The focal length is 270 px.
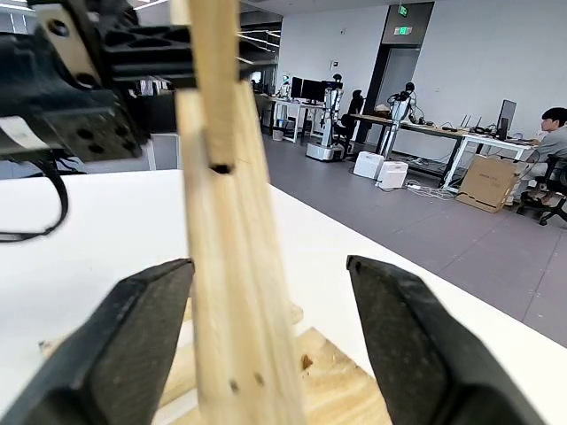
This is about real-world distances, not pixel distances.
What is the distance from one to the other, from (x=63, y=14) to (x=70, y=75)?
0.99 inches

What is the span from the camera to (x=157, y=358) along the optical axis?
7.1cm

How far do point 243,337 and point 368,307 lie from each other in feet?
0.17

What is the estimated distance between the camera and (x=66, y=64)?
11.5 cm

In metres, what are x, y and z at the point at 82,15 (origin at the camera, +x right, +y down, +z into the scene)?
(-0.081, -0.090, 0.108)

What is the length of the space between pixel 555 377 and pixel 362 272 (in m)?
0.38

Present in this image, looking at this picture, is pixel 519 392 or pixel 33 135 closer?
pixel 519 392

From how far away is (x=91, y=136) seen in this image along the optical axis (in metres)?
0.14

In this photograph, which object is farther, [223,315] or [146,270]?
[223,315]

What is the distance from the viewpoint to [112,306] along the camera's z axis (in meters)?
0.06

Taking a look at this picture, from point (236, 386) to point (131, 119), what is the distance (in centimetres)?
13.8

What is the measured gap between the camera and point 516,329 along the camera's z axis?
35.8 centimetres

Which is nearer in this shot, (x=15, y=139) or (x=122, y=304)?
(x=122, y=304)

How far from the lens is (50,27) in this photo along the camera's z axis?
0.348ft

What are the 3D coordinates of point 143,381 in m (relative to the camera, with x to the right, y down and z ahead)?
(-0.033, 0.035, 0.065)

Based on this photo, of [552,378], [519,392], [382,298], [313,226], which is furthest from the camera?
[313,226]

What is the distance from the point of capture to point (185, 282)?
0.299 feet

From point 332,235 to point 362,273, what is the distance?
0.43 metres

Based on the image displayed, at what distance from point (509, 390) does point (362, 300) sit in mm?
44

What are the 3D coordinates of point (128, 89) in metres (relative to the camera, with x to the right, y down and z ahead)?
(-0.076, -0.072, 0.135)

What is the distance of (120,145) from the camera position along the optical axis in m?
0.14

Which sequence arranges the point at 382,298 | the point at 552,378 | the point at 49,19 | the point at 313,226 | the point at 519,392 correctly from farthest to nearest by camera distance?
the point at 313,226 → the point at 552,378 → the point at 49,19 → the point at 382,298 → the point at 519,392

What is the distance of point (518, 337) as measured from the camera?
0.34 meters
